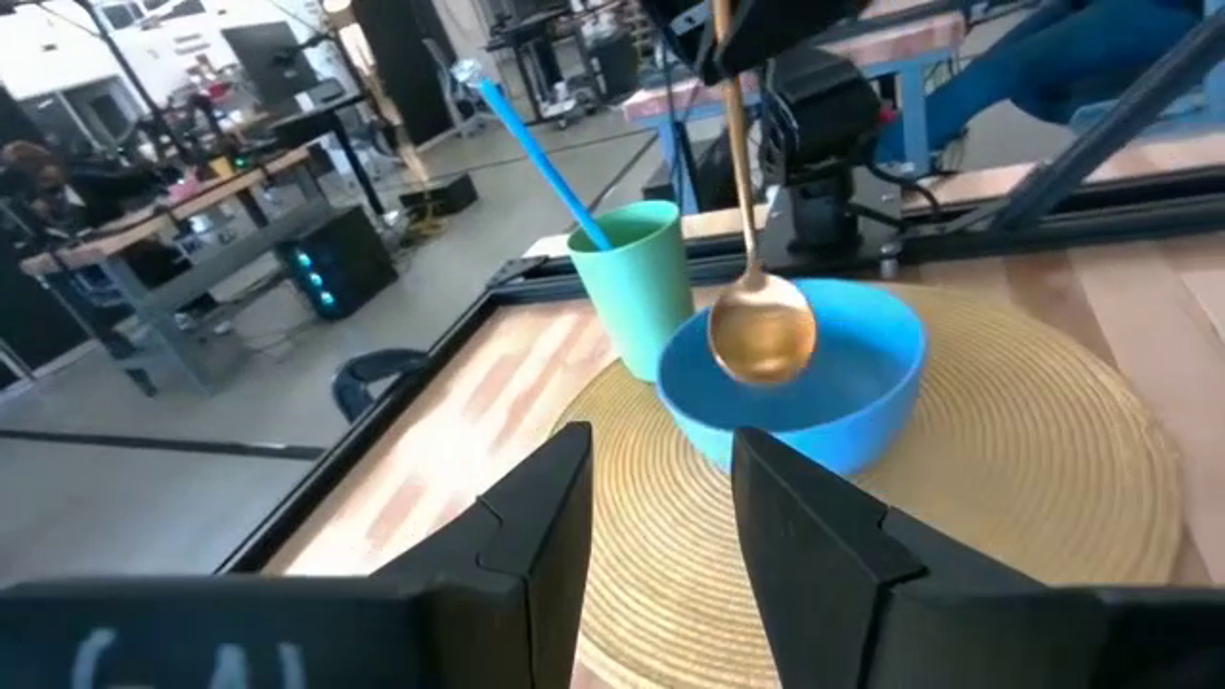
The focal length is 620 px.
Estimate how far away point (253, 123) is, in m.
3.535
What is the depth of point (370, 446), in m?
0.548
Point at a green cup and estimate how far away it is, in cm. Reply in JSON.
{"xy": [636, 276], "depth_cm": 42.8}
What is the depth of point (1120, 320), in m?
0.392
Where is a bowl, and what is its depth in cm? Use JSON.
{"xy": [845, 433], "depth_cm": 29.2}
